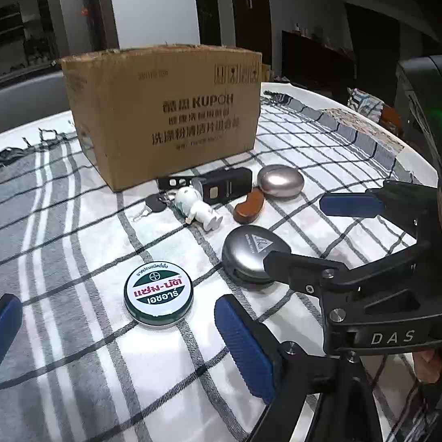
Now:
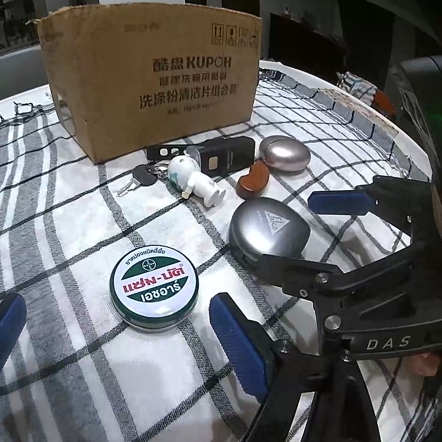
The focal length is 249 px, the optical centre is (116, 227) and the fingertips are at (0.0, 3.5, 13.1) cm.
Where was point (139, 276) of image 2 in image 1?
[147, 285]
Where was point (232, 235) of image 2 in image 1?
[224, 254]
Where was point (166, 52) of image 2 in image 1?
[174, 95]
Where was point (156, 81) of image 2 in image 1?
[166, 121]
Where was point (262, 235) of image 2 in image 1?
[250, 253]
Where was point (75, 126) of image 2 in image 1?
[96, 156]
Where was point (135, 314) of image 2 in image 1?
[143, 313]
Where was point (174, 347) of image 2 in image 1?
[173, 341]
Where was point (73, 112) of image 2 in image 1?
[95, 145]
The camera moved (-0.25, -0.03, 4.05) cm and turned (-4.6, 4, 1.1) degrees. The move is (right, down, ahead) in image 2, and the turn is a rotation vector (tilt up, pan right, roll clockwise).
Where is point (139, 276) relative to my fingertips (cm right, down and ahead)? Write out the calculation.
Same point in image 1: (147, 285)
Lens distortion: small
Corrected for the turn = (147, 285) rotated by (4.6, -4, -1.1) degrees = (130, 264)
Shift in y = 264 - 276 = -12 px
Pixels from centre = 264 - 227 = 37 px
Depth = (focal length * move down - pixels from centre * move ahead) / shift = (249 * (-0.03) - 37 * 4.05) / (-12) = (-7.47 - 149.85) / (-12) = -157.32 / (-12) = 13.1 cm
Right of the camera = (x - centre x) * depth / focal length = (139 - 116) * 13.1 / 249 = 1.2 cm
Down from the camera = (y - centre y) * depth / focal length = (276 - 227) * 13.1 / 249 = 2.6 cm
Offset = (right, down, depth) - fingertips = (1.2, 2.6, 13.1) - (0.0, 3.5, 13.1) = (1.2, -0.9, 0.0) cm
If I closed now, would that point be between the fingertips? yes
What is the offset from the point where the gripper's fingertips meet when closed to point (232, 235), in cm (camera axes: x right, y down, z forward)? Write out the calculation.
Same point in image 1: (224, 254)
Lens distortion: noticeable, but triangulation still works here
Corrected for the turn = (224, 254) rotated by (4.6, -4, -1.1) degrees = (204, 232)
Shift in x = 204 - 232 = -28 px
Pixels from centre = 204 - 116 = 88 px
Depth = (focal length * move right - pixels from centre * move ahead) / shift = (249 * (-0.25) - 88 * 4.05) / (-28) = (-62.25 - 356.4) / (-28) = -418.65 / (-28) = 15.0 cm
Right of the camera: about 7.6 cm
Down from the camera: about 0.5 cm
Offset = (right, down, depth) - fingertips = (7.6, 0.5, 15.0) - (0.0, 3.5, 13.1) = (7.6, -3.0, 1.9) cm
If I closed now, would that point be between the fingertips? no
